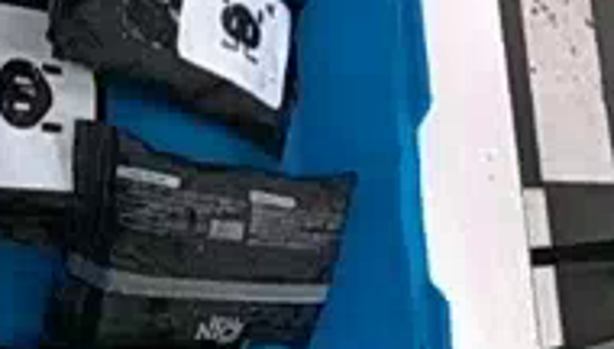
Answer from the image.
Between the spot at pixel column 156, row 159 and the spot at pixel column 370, row 221, the object deeper in the scene is the spot at pixel column 370, row 221.
From the viewpoint of this photo, the spot at pixel column 476, row 95 is 47.8 centimeters away.
Depth comparison of the spot at pixel column 198, row 43 and the spot at pixel column 602, row 124: the farther is the spot at pixel column 602, row 124.
The spot at pixel column 483, row 289 is at a depth of 44.8 centimeters.
The z-distance from the camera to the spot at pixel column 431, row 340 is 31.0 centimeters.
